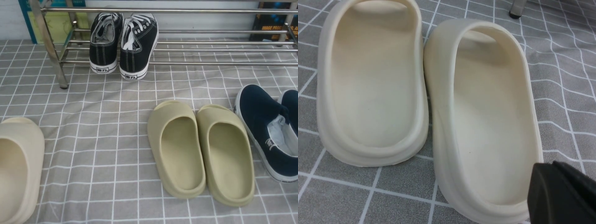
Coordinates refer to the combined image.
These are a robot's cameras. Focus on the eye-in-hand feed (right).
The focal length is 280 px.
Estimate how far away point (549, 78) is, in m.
0.371
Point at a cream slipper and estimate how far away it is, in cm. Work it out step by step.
Location: (483, 109)
Endpoints: (432, 126), (536, 116)
Size in pixels = sqrt((536 - 432)^2 + (126 - 116)^2) = 104 px
Actual size: about 9.7 cm
Depth = focal length * actual size / size in pixels = 280 * 9.7 / 104 = 26.1 cm
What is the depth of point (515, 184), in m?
0.225
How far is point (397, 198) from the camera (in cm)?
21.7
